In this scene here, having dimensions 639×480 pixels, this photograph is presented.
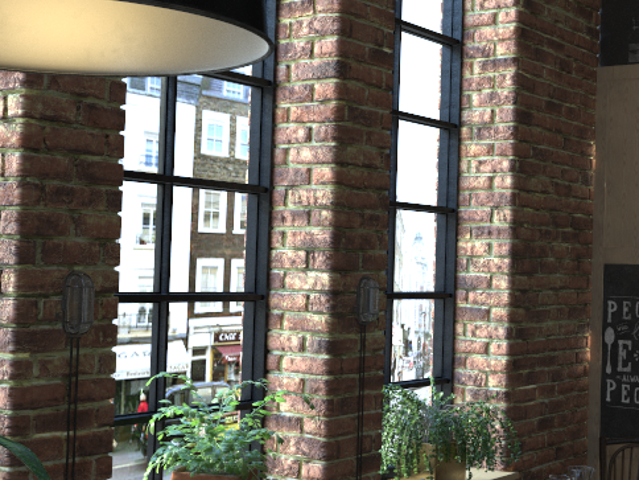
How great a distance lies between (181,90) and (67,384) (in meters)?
1.08

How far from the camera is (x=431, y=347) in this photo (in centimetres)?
464

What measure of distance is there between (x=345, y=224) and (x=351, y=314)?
289mm

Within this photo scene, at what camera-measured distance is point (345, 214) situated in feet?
11.9

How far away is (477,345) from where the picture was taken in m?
4.63

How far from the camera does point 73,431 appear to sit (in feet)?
9.01

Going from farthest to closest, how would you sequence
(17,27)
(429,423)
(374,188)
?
(429,423) → (374,188) → (17,27)

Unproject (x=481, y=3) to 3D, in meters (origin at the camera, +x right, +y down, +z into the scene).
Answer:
(0.65, -0.95, 4.68)

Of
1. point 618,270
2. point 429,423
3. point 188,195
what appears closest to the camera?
point 188,195

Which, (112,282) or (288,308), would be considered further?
(288,308)

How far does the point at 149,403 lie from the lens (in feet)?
11.0

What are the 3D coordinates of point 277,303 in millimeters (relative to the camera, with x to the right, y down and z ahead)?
(-132, 201, 3693)

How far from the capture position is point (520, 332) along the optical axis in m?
4.63

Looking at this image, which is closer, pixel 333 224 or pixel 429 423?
pixel 333 224

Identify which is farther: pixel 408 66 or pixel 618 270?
pixel 618 270

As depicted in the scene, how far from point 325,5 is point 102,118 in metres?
1.09

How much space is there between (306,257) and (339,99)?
1.64ft

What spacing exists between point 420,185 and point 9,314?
2.27 meters

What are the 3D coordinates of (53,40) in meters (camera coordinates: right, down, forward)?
(-0.38, -0.28, 1.63)

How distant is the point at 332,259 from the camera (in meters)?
3.58

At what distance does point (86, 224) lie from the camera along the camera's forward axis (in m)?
2.75

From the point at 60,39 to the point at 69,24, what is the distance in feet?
0.08

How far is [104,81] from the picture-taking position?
9.16 ft
